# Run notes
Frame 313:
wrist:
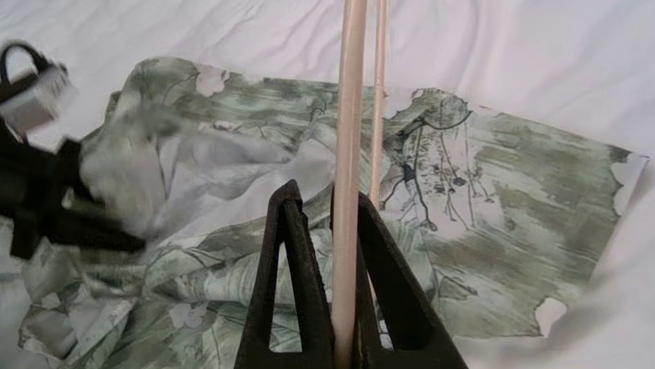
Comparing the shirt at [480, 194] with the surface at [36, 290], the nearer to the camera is the shirt at [480, 194].
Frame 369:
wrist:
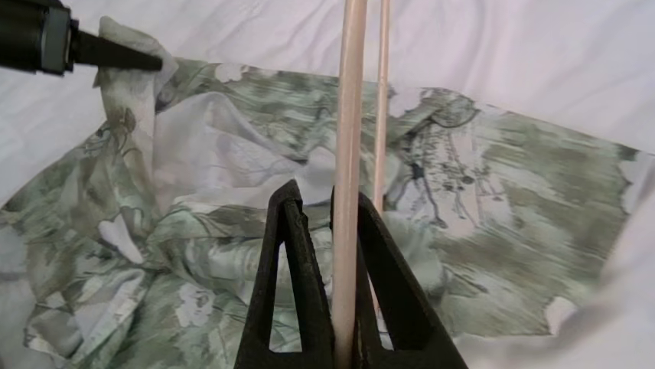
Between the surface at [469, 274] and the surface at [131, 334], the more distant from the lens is the surface at [131, 334].
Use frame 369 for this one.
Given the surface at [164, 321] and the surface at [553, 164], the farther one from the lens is the surface at [164, 321].
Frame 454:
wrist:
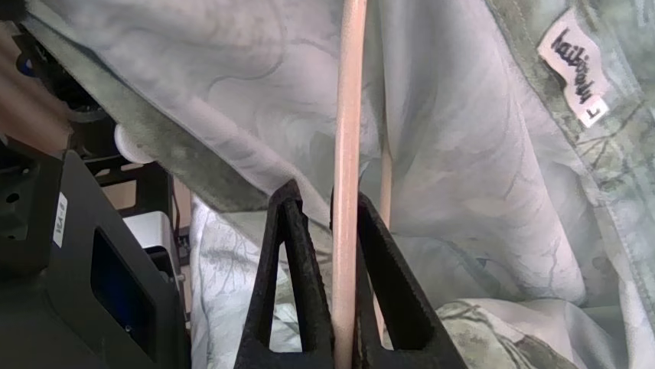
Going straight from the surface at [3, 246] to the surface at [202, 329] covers 26.7 centimetres.
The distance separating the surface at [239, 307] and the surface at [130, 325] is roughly 10.4 centimetres.
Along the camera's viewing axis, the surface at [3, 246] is 25.9 centimetres out.
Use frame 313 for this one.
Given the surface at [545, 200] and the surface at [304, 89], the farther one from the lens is the surface at [304, 89].
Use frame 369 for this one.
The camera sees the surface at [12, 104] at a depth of 66.6 centimetres.
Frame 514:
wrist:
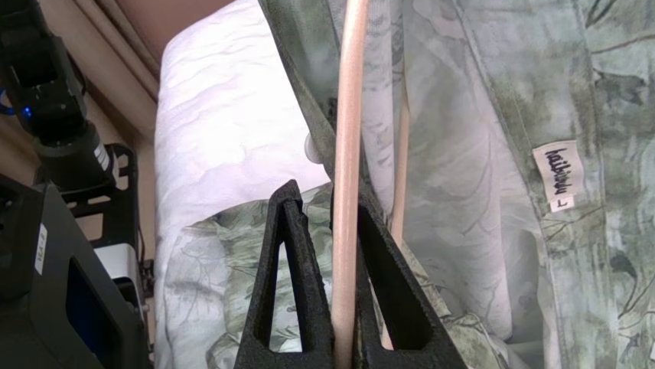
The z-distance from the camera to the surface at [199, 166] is 68.9 centimetres.
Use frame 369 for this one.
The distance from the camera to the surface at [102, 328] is 39.3 centimetres.
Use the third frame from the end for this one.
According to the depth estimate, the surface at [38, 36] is 34.5 centimetres from the camera.
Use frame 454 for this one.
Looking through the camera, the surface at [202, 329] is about 49.3 centimetres away.
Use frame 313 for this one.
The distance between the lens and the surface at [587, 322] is 28.9 centimetres.
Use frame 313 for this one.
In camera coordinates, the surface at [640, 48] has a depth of 35.5 centimetres.
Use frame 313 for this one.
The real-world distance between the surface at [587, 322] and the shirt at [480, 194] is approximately 10.2 centimetres.
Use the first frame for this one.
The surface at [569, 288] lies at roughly 28.2 centimetres from the camera.
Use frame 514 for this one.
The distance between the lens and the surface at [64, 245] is 36.7 centimetres.
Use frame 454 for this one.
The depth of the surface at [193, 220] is 60.2 centimetres.
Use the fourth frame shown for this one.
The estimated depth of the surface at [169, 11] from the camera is 159.4 centimetres.
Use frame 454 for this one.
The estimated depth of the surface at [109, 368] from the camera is 32.5 centimetres.
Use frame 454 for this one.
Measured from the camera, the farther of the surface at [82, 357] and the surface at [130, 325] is the surface at [130, 325].
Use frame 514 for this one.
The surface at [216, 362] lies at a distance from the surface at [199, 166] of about 32.5 centimetres.
